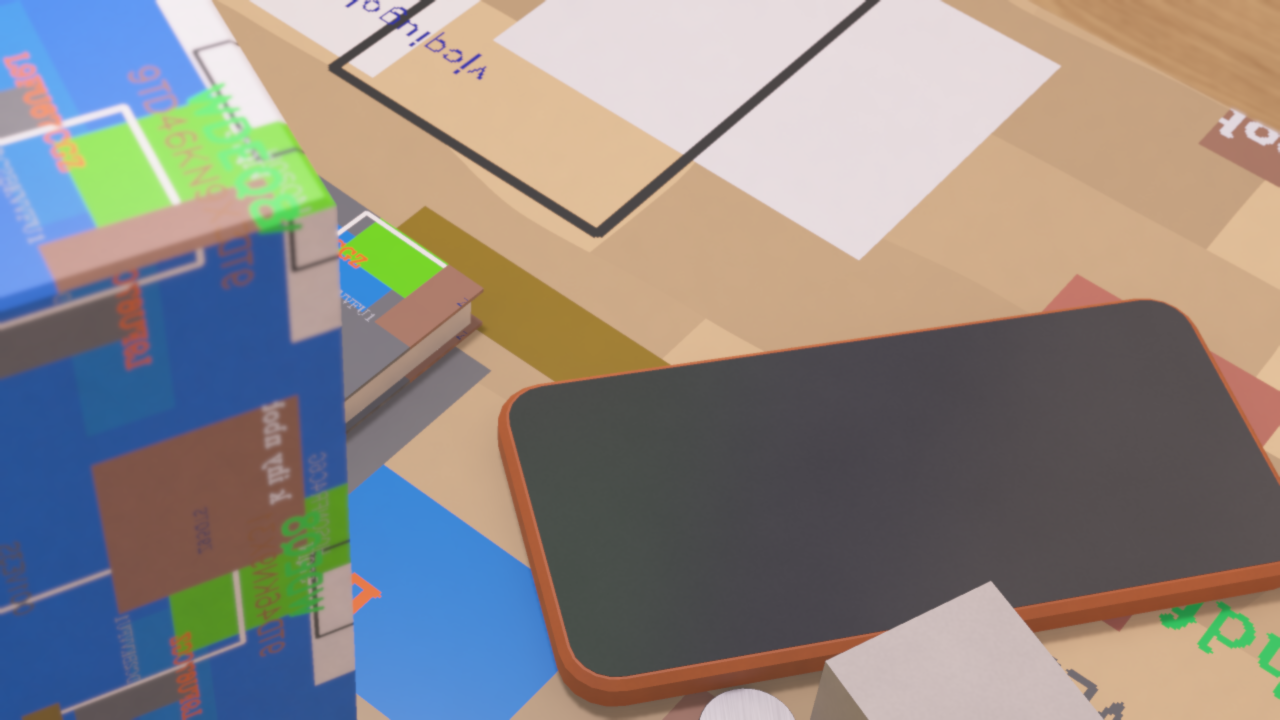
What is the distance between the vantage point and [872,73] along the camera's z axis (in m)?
0.49

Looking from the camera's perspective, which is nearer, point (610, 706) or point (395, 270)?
point (610, 706)

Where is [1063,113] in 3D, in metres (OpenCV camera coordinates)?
(0.097, -0.057, 0.490)

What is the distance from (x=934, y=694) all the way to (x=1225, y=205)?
17.8cm

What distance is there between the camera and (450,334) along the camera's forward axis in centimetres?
42.8

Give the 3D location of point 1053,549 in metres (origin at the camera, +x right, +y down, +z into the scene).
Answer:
(0.077, 0.035, 0.398)

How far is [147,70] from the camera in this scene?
0.661 ft

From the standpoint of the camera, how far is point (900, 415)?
416 millimetres

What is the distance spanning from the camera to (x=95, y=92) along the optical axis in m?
0.20

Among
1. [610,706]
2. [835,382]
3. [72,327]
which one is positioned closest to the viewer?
[72,327]

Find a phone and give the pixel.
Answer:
[882,493]

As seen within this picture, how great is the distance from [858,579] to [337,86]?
17.1cm

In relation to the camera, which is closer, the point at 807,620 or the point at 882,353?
the point at 807,620

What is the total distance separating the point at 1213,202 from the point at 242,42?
221 mm

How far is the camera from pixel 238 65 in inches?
7.99

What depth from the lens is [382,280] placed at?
42.5 cm

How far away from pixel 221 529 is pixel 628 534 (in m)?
0.18

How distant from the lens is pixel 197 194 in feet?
0.63
